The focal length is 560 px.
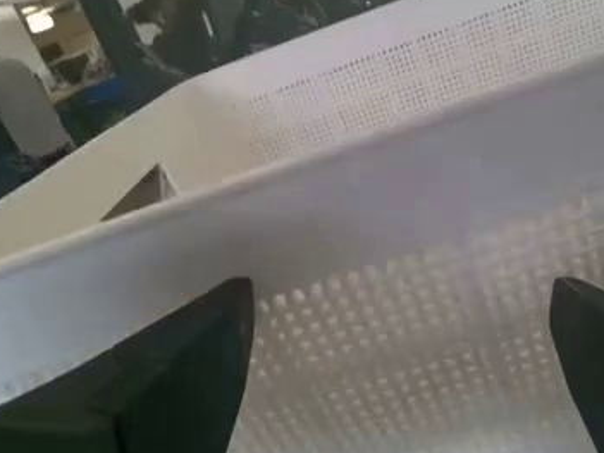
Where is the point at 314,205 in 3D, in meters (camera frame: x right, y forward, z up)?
(0.002, 0.104, 0.004)

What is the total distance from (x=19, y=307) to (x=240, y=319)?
0.159 feet

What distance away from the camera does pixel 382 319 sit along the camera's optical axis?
0.113 m

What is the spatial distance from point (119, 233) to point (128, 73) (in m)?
0.696

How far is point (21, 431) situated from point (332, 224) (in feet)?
0.219

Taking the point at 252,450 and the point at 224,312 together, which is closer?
the point at 224,312

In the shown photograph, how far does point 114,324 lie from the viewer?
0.379 ft

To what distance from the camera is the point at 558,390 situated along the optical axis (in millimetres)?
117

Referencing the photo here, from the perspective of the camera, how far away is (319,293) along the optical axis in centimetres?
11.1

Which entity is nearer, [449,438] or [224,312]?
[224,312]

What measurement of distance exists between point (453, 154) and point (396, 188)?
0.039ft

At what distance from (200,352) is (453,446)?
0.247 ft

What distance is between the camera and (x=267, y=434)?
0.127 m

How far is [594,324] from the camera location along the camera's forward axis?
8.9 centimetres

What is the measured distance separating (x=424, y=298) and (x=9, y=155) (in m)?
0.926

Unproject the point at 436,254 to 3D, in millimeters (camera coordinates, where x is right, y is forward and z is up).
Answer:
(26, 107, -5)

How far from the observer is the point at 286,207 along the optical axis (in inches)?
4.10

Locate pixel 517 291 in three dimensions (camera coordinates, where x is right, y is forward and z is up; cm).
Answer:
(4.3, 10.9, -1.3)

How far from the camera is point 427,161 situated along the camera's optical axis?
0.327 ft

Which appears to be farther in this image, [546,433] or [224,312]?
[546,433]

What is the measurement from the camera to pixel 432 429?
12.6 centimetres
